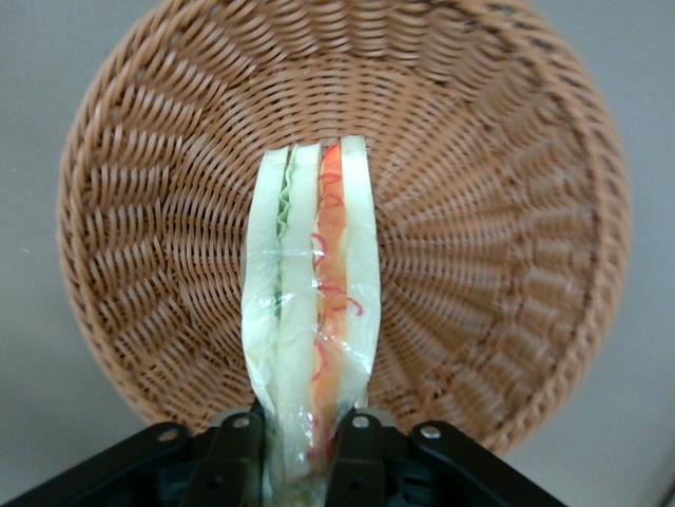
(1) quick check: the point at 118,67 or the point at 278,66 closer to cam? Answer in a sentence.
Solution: That's the point at 118,67.
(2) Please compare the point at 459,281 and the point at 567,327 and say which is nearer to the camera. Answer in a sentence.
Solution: The nearer one is the point at 567,327.
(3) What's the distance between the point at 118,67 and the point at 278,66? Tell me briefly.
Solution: Straight line: 3.2 inches.
